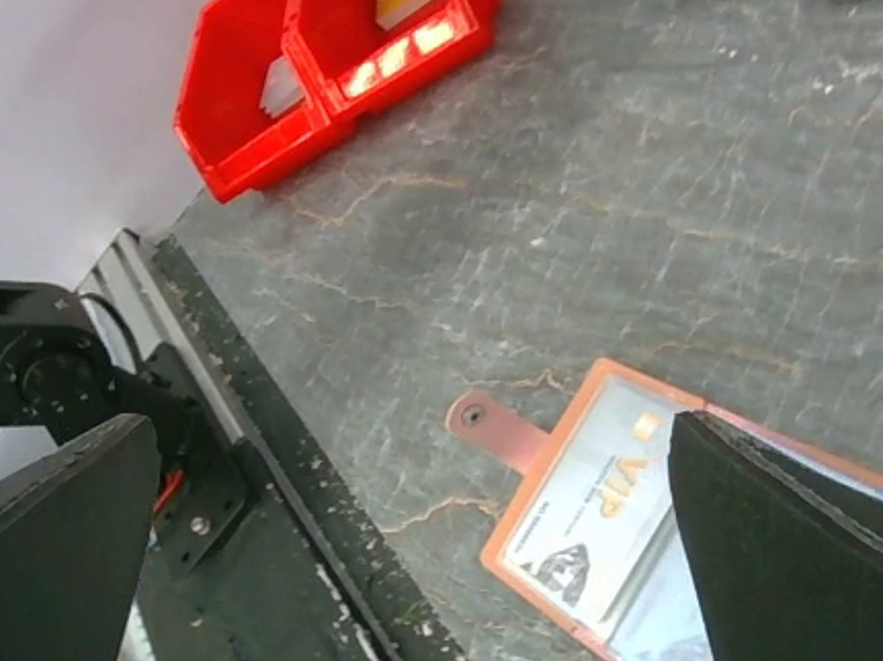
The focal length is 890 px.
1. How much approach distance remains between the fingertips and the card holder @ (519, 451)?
13 cm.
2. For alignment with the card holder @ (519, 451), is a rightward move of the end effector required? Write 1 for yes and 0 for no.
1
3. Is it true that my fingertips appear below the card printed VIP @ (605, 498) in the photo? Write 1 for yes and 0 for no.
0.
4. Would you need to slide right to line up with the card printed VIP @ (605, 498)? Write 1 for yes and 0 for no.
1
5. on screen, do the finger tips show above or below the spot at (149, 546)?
Above.
